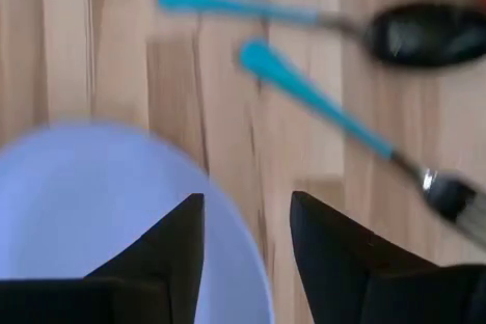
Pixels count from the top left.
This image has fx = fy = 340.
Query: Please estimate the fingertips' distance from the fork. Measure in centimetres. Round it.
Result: 16 cm
